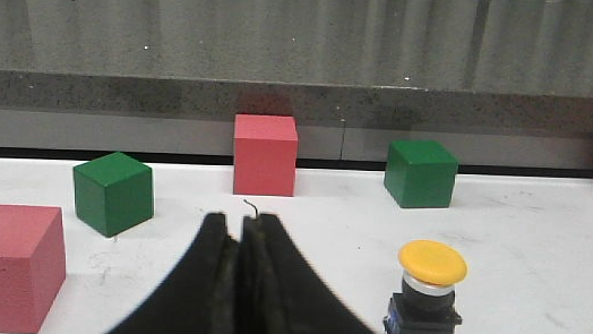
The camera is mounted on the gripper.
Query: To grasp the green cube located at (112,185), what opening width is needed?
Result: Around 6.4 cm, I'd say.
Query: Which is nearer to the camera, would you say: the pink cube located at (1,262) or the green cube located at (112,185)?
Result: The pink cube is closest.
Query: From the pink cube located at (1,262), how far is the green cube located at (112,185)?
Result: About 12.2 cm, straight-line.
